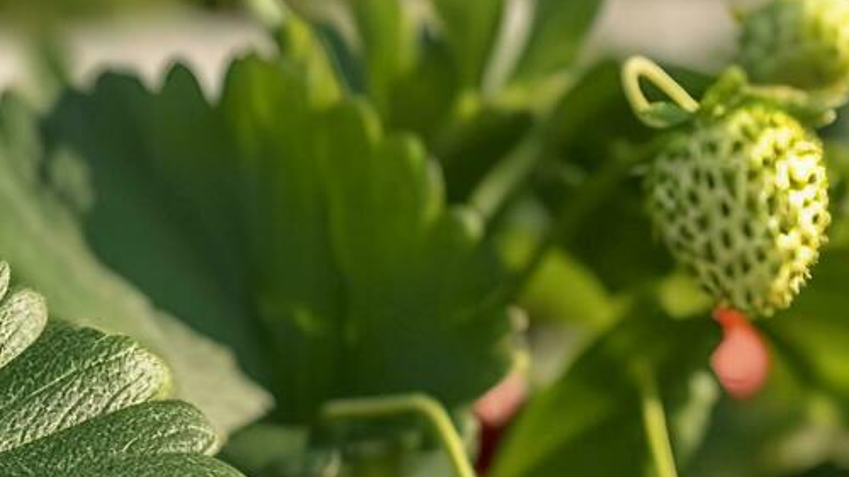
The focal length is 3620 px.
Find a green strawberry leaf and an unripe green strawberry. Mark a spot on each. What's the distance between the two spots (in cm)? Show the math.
Green strawberry leaf: at (208, 228), depth ≈ 41.0 cm
Unripe green strawberry: at (741, 204), depth ≈ 35.6 cm
Offset across the image ≈ 5.5 cm
Depth offset = 41.0 - 35.6 = 5.4 cm
Straight-line distance = √(offset across the image² + depth offset²) = √(5.5² + 5.4²) = 7.7 cm
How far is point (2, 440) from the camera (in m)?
0.328
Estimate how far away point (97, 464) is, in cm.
32.6
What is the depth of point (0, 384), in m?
0.331
